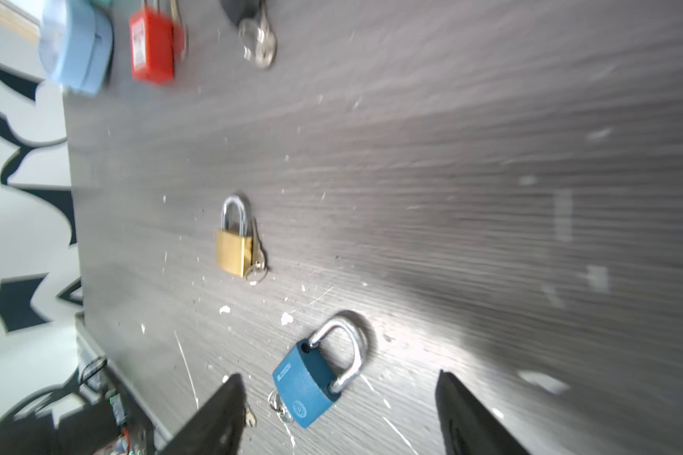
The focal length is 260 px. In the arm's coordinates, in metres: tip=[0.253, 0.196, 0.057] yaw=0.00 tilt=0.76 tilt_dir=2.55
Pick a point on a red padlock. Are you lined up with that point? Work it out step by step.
Red padlock: at (152, 28)
Spot straight below the gripper: (396, 339)
Error right in the image ≈ -0.208 m
Error up in the image ≈ 0.203 m
Image right, in the arm's axes = (cos(yaw), sin(yaw)) = (cos(0.00), sin(0.00)) = (1.000, 0.000)
Image up, in the arm's axes = (-sin(yaw), cos(yaw)) = (0.000, 1.000)
Move = error right · image right + error up · image up = -0.208 · (1.000, 0.000) + 0.203 · (0.000, 1.000) = (-0.208, 0.203) m
Goal = tip + move = (0.253, 0.196) + (-0.208, 0.203) = (0.045, 0.399) m
Length of the move = √((-0.208)² + 0.203²) = 0.291 m
Lined up (within 0.02 m)? 0.291 ≥ 0.02, so no
